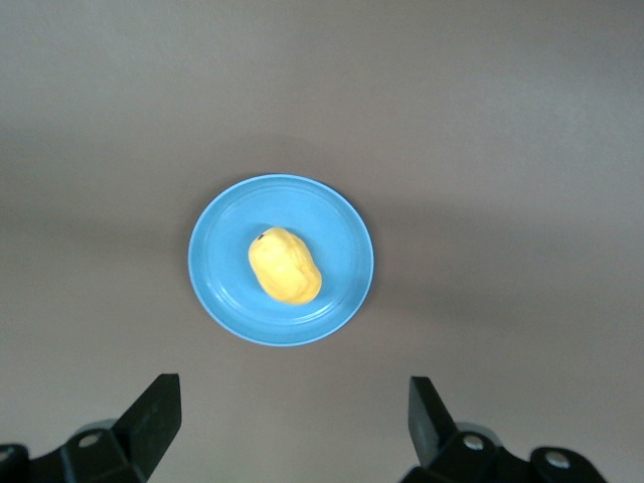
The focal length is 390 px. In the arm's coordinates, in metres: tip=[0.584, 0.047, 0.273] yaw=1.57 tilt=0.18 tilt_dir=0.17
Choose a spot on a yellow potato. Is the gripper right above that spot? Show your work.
Yellow potato: at (280, 259)
Spot straight below the gripper: (303, 226)
Error right in the image ≈ -0.023 m
Error up in the image ≈ -0.021 m
Image right, in the arm's axes = (cos(yaw), sin(yaw)) = (cos(1.57), sin(1.57)) = (0.001, 1.000)
Image up, in the arm's axes = (-sin(yaw), cos(yaw)) = (-1.000, 0.001)
Move = error right × image right + error up × image up = -0.023 × (0.001, 1.000) + (-0.021) × (-1.000, 0.001) = (0.021, -0.023) m
Target = tip + move = (0.584, 0.047) + (0.021, -0.023) = (0.605, 0.024) m
Distance to move = √(0.021² + (-0.023)²) = 0.031 m
Lined up (within 0.02 m)? 0.031 ≥ 0.02, so no
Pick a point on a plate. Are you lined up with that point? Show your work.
Plate: at (296, 203)
Spot straight below the gripper: (303, 226)
Error right in the image ≈ -0.007 m
Error up in the image ≈ 0.025 m
Image right, in the arm's axes = (cos(yaw), sin(yaw)) = (cos(1.57), sin(1.57)) = (0.001, 1.000)
Image up, in the arm's axes = (-sin(yaw), cos(yaw)) = (-1.000, 0.001)
Move = error right × image right + error up × image up = -0.007 × (0.001, 1.000) + 0.025 × (-1.000, 0.001) = (-0.025, -0.007) m
Target = tip + move = (0.584, 0.047) + (-0.025, -0.007) = (0.559, 0.040) m
Distance to move = √((-0.025)² + (-0.007)²) = 0.026 m
Lined up (within 0.02 m)? 0.026 ≥ 0.02, so no
